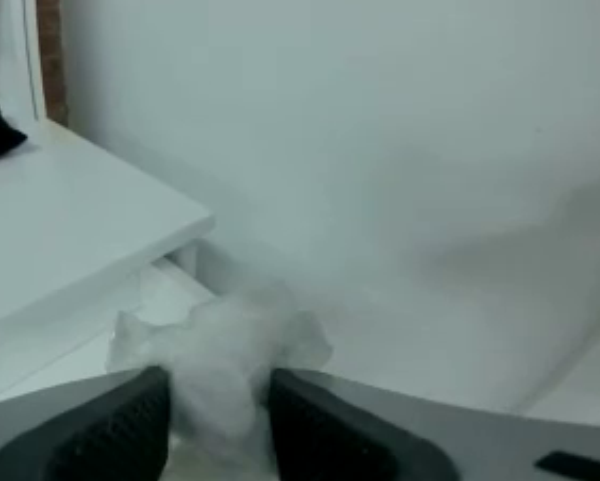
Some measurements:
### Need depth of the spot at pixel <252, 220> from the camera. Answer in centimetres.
Estimated at 47.7 cm.

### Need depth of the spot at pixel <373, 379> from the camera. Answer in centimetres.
Estimated at 48.8 cm.

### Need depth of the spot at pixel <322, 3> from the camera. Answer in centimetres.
Estimated at 29.9 cm.

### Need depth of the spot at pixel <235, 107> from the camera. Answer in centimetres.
Estimated at 40.7 cm.

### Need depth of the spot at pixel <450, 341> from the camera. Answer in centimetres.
Estimated at 40.1 cm.

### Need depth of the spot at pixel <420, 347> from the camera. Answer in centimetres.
Estimated at 42.6 cm.

